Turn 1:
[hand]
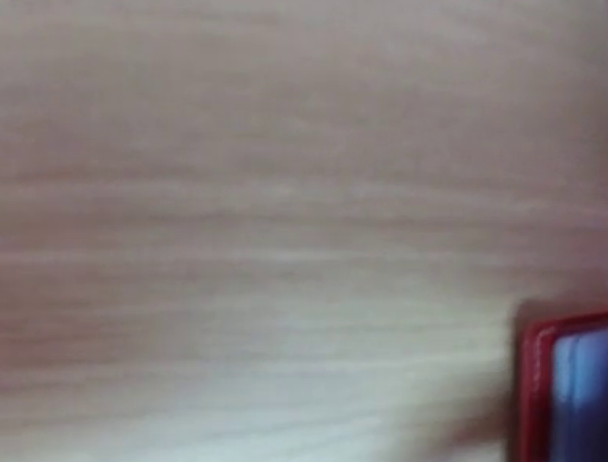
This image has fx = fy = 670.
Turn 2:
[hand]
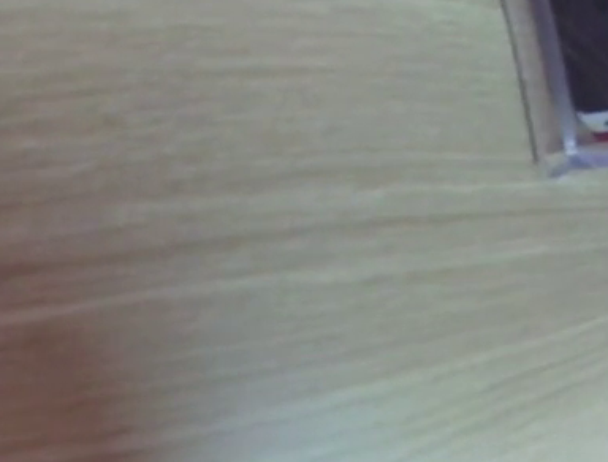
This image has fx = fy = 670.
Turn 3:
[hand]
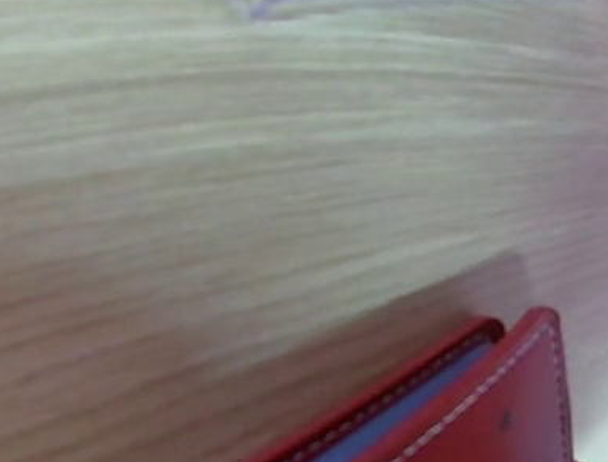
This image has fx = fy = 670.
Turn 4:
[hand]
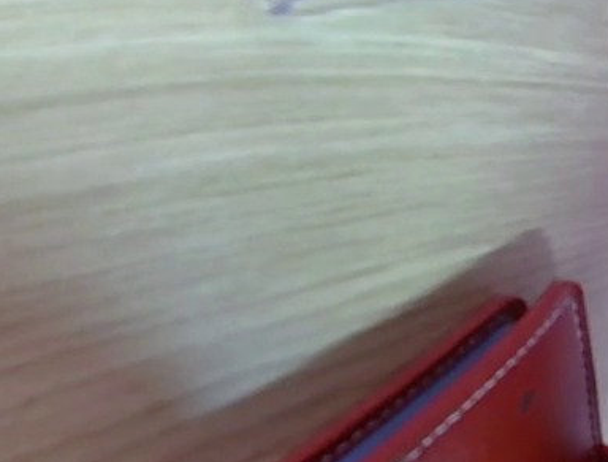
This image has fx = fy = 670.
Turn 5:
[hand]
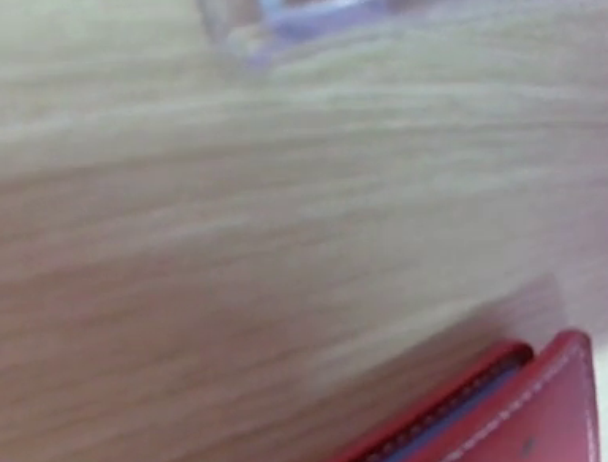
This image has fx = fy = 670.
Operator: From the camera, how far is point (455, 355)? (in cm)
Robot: 10.9 cm
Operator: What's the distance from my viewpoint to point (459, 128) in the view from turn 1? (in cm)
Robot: 16.2 cm
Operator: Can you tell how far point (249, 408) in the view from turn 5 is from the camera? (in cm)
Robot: 8.8 cm
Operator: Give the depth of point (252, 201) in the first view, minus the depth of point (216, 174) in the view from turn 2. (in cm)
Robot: 2.4 cm
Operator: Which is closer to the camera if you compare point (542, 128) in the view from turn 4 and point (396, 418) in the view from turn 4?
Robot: point (396, 418) in the view from turn 4
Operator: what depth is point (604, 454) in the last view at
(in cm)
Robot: 14.1 cm
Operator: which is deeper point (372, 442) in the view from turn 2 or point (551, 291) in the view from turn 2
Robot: point (551, 291) in the view from turn 2
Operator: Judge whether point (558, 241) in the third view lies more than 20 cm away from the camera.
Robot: nope
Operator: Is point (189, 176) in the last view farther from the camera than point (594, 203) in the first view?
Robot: nope
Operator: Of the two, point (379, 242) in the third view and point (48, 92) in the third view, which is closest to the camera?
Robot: point (48, 92) in the third view
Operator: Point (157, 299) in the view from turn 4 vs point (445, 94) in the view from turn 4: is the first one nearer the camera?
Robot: yep
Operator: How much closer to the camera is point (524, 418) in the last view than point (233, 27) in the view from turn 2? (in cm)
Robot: 2.1 cm
